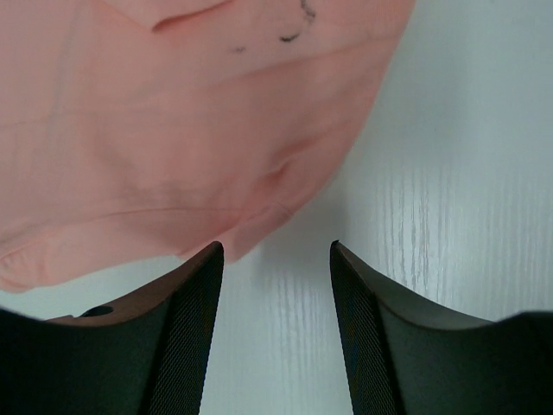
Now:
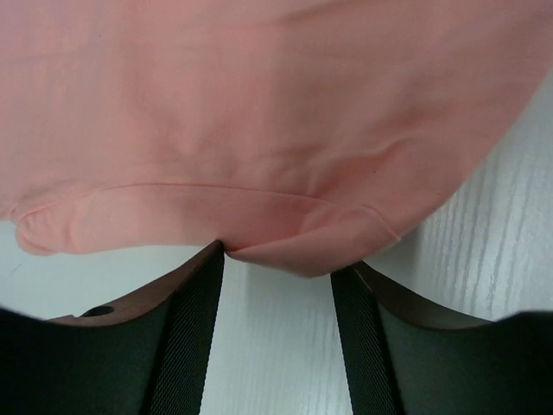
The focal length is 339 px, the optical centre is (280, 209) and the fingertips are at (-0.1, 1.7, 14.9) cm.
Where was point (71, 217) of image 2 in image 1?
[45, 253]
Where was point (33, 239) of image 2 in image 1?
[10, 278]
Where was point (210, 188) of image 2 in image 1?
[164, 211]
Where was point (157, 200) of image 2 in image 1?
[122, 226]
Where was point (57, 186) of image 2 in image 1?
[30, 228]
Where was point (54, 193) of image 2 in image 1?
[29, 234]
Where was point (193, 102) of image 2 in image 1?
[146, 150]
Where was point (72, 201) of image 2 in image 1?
[45, 239]
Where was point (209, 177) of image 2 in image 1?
[163, 203]
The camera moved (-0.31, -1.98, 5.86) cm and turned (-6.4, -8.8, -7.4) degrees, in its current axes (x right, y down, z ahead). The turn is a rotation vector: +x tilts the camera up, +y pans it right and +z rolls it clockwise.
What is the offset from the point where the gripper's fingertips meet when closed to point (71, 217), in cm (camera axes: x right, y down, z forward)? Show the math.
Match in image 1: (45, 253)
Lens distortion: small
Without the rotation = (45, 253) rotated by (6.4, 8.8, 7.4) degrees = (115, 188)
Shift in x = 115 − 71 = 44 px
Pixels from centre = 115 − 280 = -165 px
Depth = (focal length × move right − pixels from centre × move ahead) / shift = (339 × (-0.31) − (-165) × 5.86) / 44 = (-105.09 − (-966.9)) / 44 = 861.81 / 44 = 19.6 cm
Right of the camera = (x − centre x) × depth / focal length = (71 − 280) × 19.6 / 339 = -12.1 cm
Down from the camera = (y − centre y) × depth / focal length = (217 − 209) × 19.6 / 339 = 0.5 cm
Offset = (right, down, depth) − fingertips = (-12.1, 0.5, 19.6) − (-0.1, 1.7, 14.9) = (-12.0, -1.2, 4.7) cm
Is that point where the fingertips would close? no
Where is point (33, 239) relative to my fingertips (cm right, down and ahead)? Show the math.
Match in image 1: (10, 278)
Lens distortion: small
Without the rotation = (10, 278) rotated by (6.4, 8.8, 7.4) degrees = (85, 206)
Shift in x = 85 − 33 = 52 px
Pixels from centre = 85 − 280 = -195 px
Depth = (focal length × move right − pixels from centre × move ahead) / shift = (339 × (-0.31) − (-195) × 5.86) / 52 = (-105.09 − (-1142.7)) / 52 = 1037.61 / 52 = 20.0 cm
Right of the camera ≈ -14.8 cm
Down from the camera ≈ 1.8 cm
Offset = (right, down, depth) − fingertips = (-14.8, 1.8, 20.0) − (-0.1, 1.7, 14.9) = (-14.7, 0.1, 5.1) cm
Is that point where the fingertips would close? no
